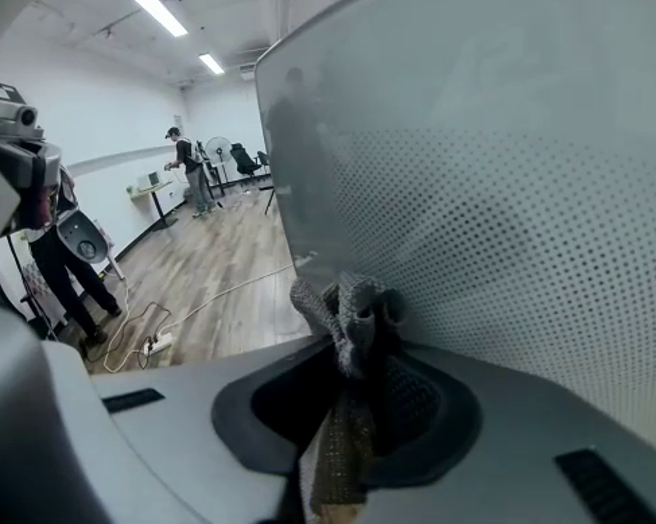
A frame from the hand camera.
Estimate the real-world distance between the spot at pixel <330, 260> and the spot at pixel <185, 233>. Round it. Use a full sentence.
Between the spot at pixel <330, 260> and the spot at pixel <185, 233>, the distance is 3.6 metres.
Estimate the real-world distance between the spot at pixel <217, 271> and the spot at pixel <272, 275>. Round it. Use a full sentence.
Between the spot at pixel <217, 271> and the spot at pixel <272, 275>, the distance is 0.6 metres.
Estimate the real-world distance between the spot at pixel <260, 202> and the spot at pixel <225, 112>. Round it. Use a full sentence.
Between the spot at pixel <260, 202> and the spot at pixel <225, 112>, the distance is 3.2 metres.
how far away is the spot at pixel <185, 233> from the camera in this shot
Round it. Use a full sentence.
The z-distance from the camera to the spot at pixel <185, 233> is 2.9 metres.
Where along the depth axis is the spot at pixel <260, 202>, counting from the camera? Round it. Use a full sentence.
Relative to the camera, the spot at pixel <260, 202> sits at a depth of 3.6 metres.
Which of the two, the spot at pixel <225, 112> or the spot at pixel <222, 229>, is further from the camera? Use a full sentence.
Measured from the camera, the farther of the spot at pixel <225, 112> and the spot at pixel <222, 229> is the spot at pixel <225, 112>.
which one is more distant the spot at pixel <330, 260> or the spot at pixel <272, 275>
Use a full sentence.
Looking at the spot at pixel <330, 260> and the spot at pixel <272, 275>, the one further back is the spot at pixel <272, 275>.
distance from camera to the spot at pixel <217, 271>? Round it. Use a full sentence.
The distance from the camera to the spot at pixel <217, 271> is 1.9 metres.
